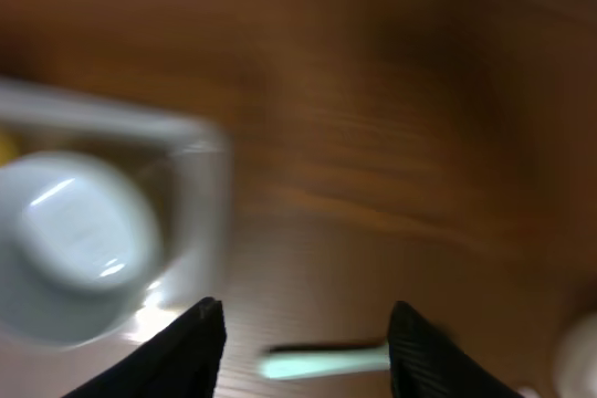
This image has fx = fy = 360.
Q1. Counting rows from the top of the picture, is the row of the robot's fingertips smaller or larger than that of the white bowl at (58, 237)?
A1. Larger

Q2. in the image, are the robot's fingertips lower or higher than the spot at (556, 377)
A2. Higher

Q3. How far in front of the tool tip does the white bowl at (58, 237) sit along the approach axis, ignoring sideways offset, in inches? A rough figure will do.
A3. Roughly 6 in

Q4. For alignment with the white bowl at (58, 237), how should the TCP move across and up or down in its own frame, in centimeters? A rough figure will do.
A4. 18 cm to the left, 6 cm down

